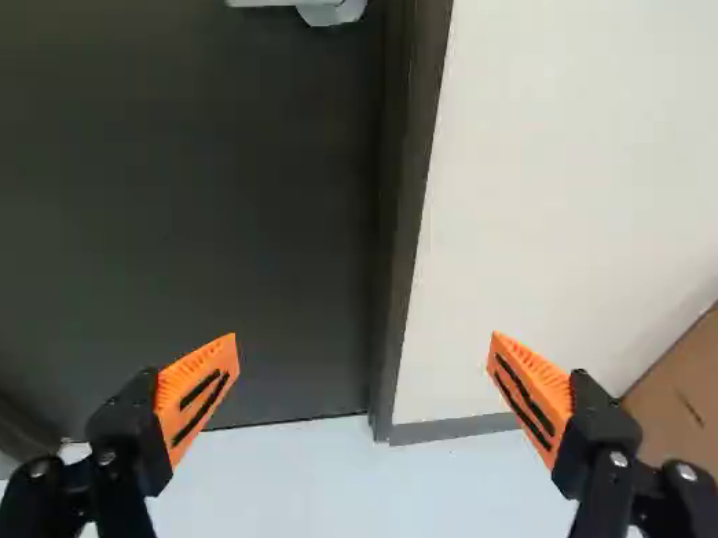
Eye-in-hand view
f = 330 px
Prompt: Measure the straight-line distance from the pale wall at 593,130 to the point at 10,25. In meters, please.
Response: 0.701 m

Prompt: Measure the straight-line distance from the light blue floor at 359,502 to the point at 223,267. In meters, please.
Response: 0.671 m

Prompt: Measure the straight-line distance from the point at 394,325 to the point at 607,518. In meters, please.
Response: 0.522 m

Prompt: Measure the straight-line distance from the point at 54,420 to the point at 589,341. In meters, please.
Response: 1.359 m

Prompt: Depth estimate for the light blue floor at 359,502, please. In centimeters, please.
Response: 81.2 cm

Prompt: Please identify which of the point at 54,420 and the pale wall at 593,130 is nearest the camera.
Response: the pale wall at 593,130

